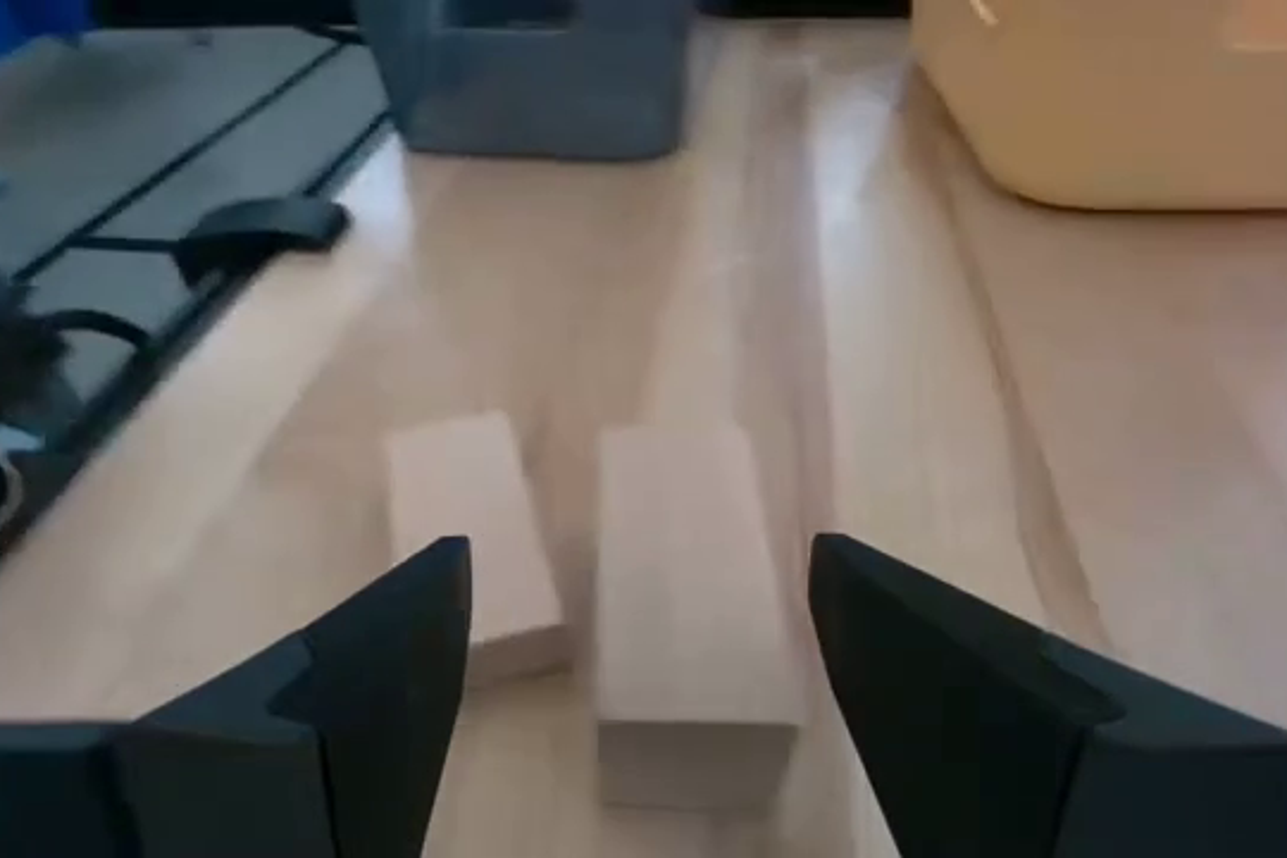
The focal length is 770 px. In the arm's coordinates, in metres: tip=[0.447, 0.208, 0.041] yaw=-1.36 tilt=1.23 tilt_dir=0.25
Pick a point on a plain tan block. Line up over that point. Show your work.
Plain tan block: at (456, 465)
Spot straight below the gripper: (641, 635)
Offset right in the picture ≈ -0.037 m
Offset up in the picture ≈ 0.052 m
Picture right, in the arm's axes = (cos(yaw), sin(yaw)) = (cos(-1.36), sin(-1.36)) = (0.209, -0.978)
Picture up, in the arm's axes = (-sin(yaw), cos(yaw)) = (0.978, 0.209)
Move = offset right × picture right + offset up × picture up = -0.037 × (0.209, -0.978) + 0.052 × (0.978, 0.209) = (0.043, 0.047) m
New position = tip + move = (0.447, 0.208) + (0.043, 0.047) = (0.490, 0.255) m
Length of the move = √(0.043² + 0.047²) = 0.064 m
Already lined up (within 0.02 m)? 0.064 ≥ 0.02, so no
